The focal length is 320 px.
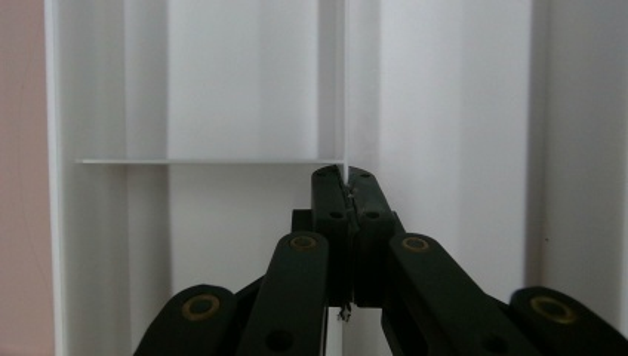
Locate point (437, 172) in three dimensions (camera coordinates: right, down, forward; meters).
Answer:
(0.073, -0.003, 0.186)

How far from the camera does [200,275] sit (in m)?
0.188

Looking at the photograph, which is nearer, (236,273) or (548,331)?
(548,331)

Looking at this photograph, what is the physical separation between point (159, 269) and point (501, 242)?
202mm

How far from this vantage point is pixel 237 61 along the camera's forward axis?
0.186m

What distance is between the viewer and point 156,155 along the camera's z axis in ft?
0.615

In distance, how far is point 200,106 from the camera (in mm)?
187

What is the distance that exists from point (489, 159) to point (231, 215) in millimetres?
154

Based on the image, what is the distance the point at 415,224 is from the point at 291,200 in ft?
0.242

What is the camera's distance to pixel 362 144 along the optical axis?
0.608 feet

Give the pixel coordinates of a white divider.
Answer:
(344,89)

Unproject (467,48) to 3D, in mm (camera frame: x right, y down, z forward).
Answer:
(90, -75, 184)

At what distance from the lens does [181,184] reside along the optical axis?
187mm

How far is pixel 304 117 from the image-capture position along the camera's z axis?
0.186m

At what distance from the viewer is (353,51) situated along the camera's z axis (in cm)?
18.4

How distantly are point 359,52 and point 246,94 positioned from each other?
0.228 ft

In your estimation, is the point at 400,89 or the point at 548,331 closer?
the point at 548,331
